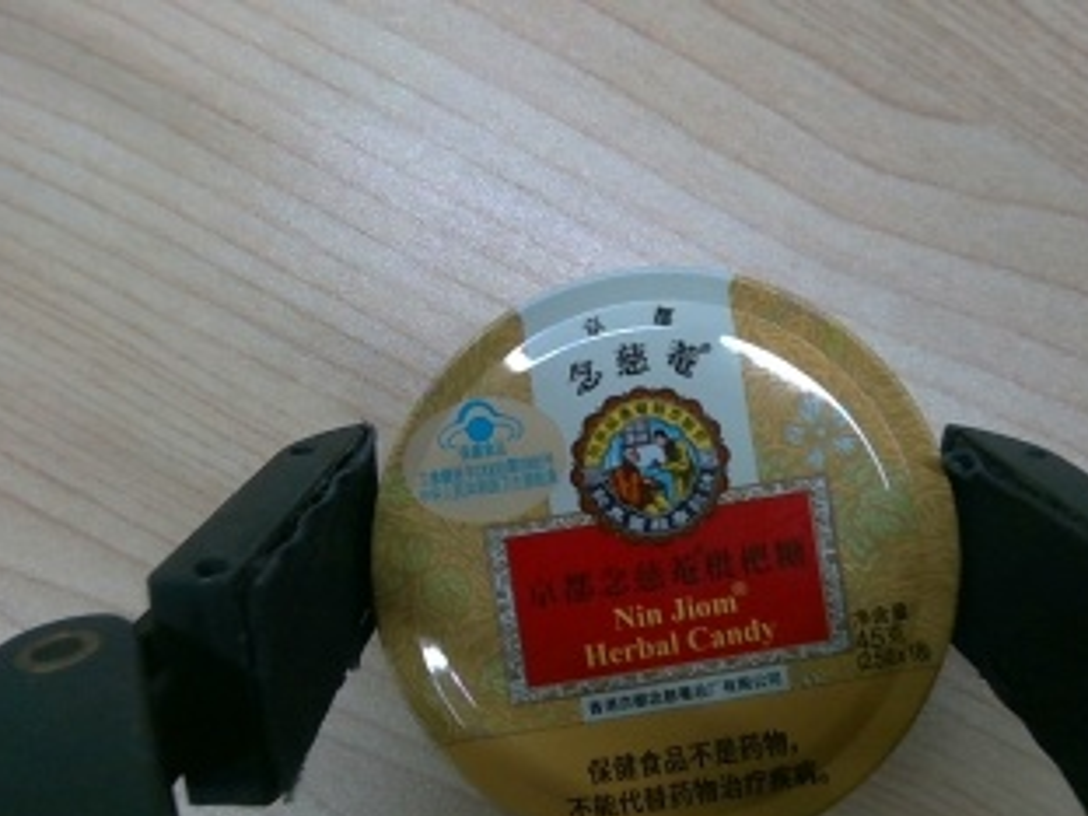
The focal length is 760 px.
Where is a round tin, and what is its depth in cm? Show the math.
Location: (666, 562)
Edges: (376, 553), (956, 553)
Span in the image = 956 − 376 = 580 px
Actual span ≈ 6.0 cm
Depth = focal length × actual span / span in the image = 760 × 6.0 / 580 = 7.9 cm
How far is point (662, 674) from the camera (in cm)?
7.6
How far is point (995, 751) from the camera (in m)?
0.113
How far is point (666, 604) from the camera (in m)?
0.076
